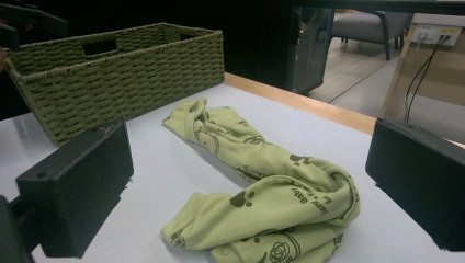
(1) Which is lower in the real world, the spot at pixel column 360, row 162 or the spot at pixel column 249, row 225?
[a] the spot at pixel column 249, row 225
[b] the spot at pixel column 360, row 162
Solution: b
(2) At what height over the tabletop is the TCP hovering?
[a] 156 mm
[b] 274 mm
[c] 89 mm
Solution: a
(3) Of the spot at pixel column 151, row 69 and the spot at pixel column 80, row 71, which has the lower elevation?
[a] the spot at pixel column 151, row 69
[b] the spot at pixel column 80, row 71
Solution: a
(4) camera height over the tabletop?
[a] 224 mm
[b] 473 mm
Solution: a
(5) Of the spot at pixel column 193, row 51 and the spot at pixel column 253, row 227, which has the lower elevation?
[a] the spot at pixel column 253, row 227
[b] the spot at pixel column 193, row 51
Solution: a
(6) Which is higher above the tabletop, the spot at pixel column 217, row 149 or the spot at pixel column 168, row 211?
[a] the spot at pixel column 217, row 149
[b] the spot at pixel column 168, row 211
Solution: a
